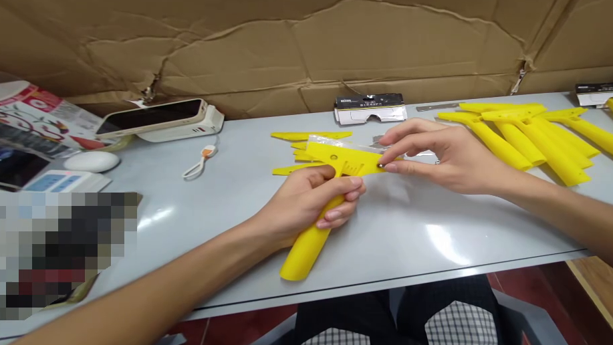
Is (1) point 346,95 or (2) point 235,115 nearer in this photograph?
(1) point 346,95

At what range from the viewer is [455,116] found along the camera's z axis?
312 millimetres

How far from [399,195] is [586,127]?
347 millimetres

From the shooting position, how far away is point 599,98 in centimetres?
22.5

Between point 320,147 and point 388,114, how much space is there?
204mm

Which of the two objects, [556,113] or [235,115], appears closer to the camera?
[556,113]

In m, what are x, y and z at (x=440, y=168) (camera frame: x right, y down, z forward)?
(0.117, -0.005, 0.167)

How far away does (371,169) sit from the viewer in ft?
0.708

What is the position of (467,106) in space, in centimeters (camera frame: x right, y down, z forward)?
(27.2, -16.0, 30.9)

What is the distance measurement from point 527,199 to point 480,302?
1.266 feet

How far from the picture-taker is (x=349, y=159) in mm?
218

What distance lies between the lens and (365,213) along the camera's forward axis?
0.263 meters

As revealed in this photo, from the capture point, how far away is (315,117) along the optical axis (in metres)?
0.435

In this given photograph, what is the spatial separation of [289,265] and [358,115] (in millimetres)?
302

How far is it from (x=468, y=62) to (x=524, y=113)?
15.7 centimetres

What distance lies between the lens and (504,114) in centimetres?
25.3

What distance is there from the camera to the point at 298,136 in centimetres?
40.3

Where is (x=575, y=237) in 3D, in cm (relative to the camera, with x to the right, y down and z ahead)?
(26.2, 8.9, 13.3)

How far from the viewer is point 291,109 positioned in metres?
0.463

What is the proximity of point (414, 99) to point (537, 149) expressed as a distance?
252mm
